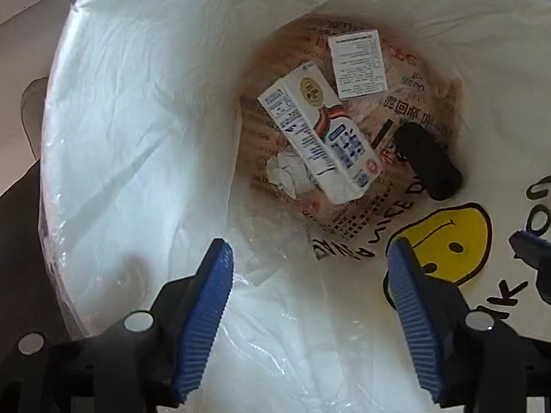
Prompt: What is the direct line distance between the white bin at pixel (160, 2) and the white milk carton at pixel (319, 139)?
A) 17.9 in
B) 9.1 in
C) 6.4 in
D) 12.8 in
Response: B) 9.1 in

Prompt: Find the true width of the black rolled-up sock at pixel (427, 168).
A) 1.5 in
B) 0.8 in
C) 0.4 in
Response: A) 1.5 in

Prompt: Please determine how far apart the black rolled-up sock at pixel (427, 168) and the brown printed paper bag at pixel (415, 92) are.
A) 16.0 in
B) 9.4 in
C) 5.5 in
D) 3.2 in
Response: D) 3.2 in

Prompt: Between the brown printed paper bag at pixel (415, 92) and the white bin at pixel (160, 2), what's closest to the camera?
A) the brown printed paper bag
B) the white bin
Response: B) the white bin

